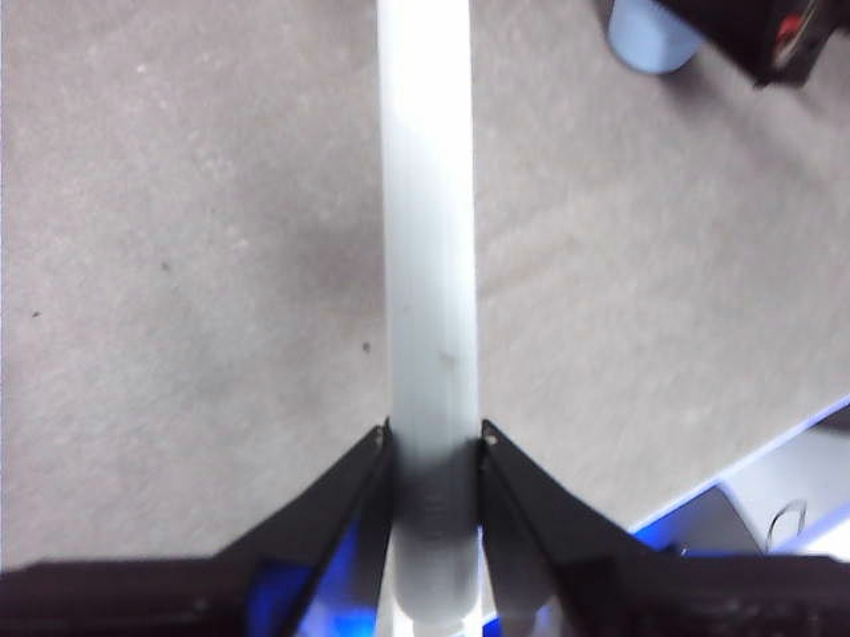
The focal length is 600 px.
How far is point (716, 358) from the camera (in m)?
0.341
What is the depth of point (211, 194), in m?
0.358
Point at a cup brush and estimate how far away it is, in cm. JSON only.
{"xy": [426, 240], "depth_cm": 11.2}
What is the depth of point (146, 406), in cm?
32.2
